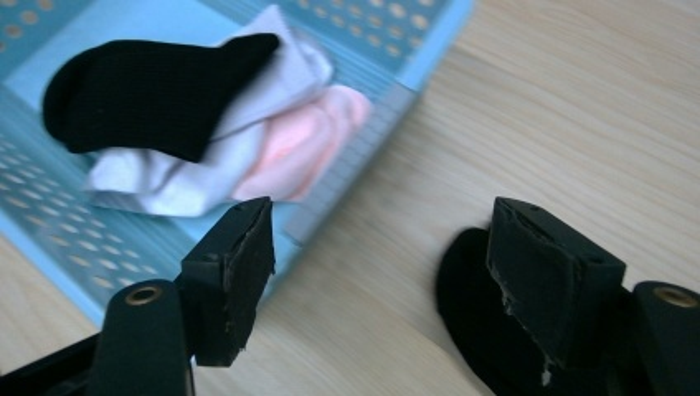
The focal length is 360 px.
- distance from camera to the white sock at (165,187)?
- 8.5 inches
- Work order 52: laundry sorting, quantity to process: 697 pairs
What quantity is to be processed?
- The quantity to process is 697 pairs.
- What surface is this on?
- A light wood-grain surface
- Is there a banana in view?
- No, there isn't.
- Compared with the spot at (89,32), is the black sock at (149,91) farther from the camera? Reply YES or NO.
- NO
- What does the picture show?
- A black two-fingered gripper is over a light wood-grain surface, with a black item by one finger and a blue plastic basket holding black, white and pink socks.
